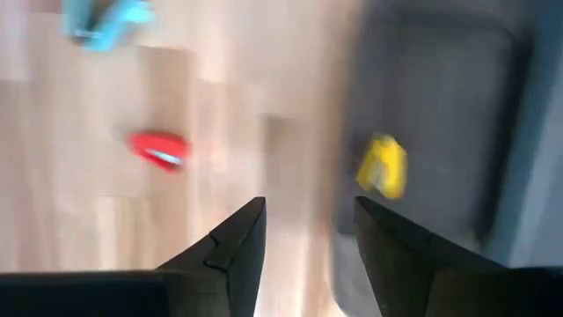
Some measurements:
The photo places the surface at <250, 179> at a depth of 22.9 centimetres.
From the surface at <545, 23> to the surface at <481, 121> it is 7.2 centimetres.
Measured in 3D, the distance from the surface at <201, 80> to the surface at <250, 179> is 8.4 centimetres.
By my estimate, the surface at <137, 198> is 23.5 centimetres from the camera.
